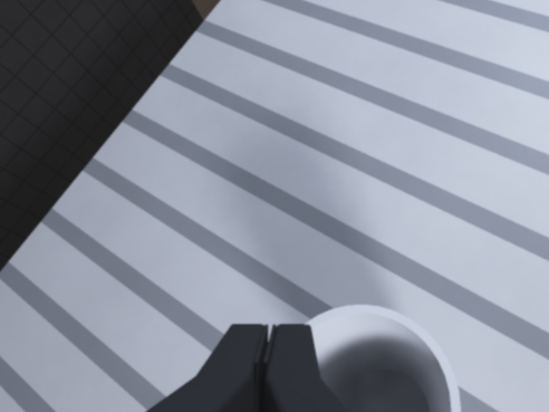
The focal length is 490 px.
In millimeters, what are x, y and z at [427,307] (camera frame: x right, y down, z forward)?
(82, 54, 255)

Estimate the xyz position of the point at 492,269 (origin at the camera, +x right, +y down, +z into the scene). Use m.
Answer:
(0.116, 0.034, 0.252)

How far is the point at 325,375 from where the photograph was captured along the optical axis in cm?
21.1

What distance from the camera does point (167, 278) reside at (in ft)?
1.030

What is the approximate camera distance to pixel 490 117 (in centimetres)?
28.9

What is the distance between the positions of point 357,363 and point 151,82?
0.569m

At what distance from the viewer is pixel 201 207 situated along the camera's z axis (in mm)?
328

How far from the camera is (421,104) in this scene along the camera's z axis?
0.308 meters

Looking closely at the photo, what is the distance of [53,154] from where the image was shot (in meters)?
0.633

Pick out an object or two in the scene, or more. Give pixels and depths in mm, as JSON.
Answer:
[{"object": "cup", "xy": [389, 389], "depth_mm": 241}]

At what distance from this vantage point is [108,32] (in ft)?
2.033

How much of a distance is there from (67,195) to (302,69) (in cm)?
19.1

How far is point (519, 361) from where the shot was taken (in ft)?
0.755
